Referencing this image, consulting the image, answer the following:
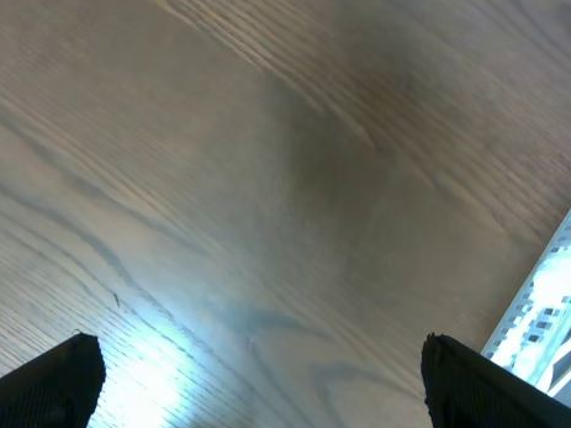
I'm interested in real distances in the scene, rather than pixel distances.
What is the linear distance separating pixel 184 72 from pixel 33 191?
18.8 centimetres

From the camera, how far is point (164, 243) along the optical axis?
0.377 meters

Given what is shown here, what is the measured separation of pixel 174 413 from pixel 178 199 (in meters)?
0.200

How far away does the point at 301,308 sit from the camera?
0.385 metres

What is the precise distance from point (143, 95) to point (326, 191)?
20.5 cm

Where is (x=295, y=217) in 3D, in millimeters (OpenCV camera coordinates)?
(9, 4, 393)

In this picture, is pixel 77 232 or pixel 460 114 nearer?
pixel 77 232

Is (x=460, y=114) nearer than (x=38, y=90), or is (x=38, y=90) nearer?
(x=38, y=90)

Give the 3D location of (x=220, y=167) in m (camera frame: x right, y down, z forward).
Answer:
(-0.065, -0.046, 0.391)

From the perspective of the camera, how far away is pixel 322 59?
41.5 cm

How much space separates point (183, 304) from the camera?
372 mm

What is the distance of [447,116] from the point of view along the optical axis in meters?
0.423

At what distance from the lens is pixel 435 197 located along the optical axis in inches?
16.20

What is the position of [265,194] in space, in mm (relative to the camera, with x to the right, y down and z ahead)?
(-20, -19, 393)

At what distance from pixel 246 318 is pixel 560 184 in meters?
0.349

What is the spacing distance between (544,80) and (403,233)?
0.228 metres

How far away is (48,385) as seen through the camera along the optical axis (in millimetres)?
73

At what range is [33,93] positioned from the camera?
37.8 centimetres

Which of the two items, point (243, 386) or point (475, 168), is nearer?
point (243, 386)

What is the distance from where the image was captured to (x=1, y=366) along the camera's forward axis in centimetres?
34.8

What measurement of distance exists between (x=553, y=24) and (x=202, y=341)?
1.623 ft
